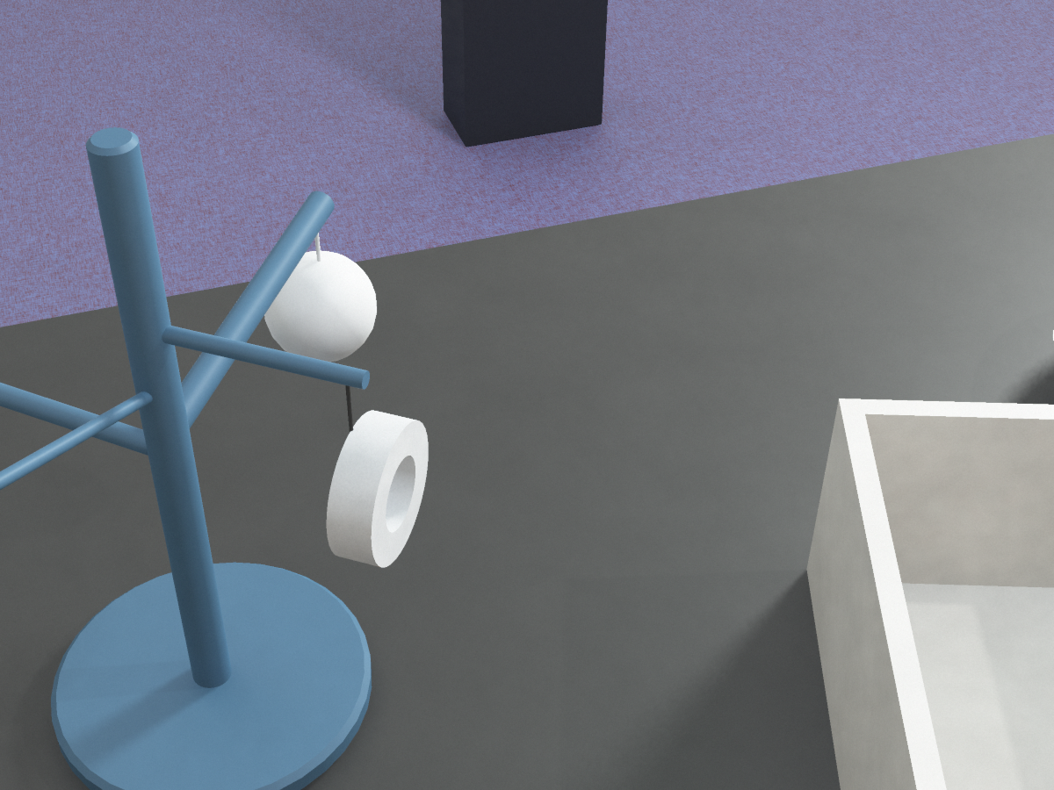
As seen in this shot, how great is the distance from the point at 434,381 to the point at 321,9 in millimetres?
2540

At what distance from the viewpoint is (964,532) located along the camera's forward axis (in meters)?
0.78

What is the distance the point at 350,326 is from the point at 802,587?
276mm

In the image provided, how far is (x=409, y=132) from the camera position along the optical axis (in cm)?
289.8

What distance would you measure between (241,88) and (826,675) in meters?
2.50

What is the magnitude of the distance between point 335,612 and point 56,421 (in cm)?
18.6

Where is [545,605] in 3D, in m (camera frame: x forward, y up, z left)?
(0.791, -0.110, -0.009)

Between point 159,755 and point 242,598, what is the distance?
3.96 inches

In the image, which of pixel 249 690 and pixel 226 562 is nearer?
pixel 249 690

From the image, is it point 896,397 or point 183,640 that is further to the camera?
point 896,397

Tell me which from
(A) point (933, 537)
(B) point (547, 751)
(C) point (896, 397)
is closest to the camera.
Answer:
(B) point (547, 751)

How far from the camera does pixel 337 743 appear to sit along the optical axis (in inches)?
27.84

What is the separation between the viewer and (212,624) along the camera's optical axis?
70.3 centimetres

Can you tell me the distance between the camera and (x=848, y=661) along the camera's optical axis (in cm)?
69.6

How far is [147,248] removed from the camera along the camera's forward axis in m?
0.57

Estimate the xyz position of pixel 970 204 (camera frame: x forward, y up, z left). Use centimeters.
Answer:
(109.1, 13.7, -32.0)

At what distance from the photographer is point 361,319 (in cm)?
74.9

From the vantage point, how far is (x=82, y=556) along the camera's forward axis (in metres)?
0.81

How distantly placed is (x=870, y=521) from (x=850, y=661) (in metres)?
0.07

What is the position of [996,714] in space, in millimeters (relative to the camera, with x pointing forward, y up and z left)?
(735, -156, -228)

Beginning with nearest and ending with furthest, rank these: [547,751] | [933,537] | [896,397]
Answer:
[547,751] < [933,537] < [896,397]

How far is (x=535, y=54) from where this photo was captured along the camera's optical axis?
2779mm
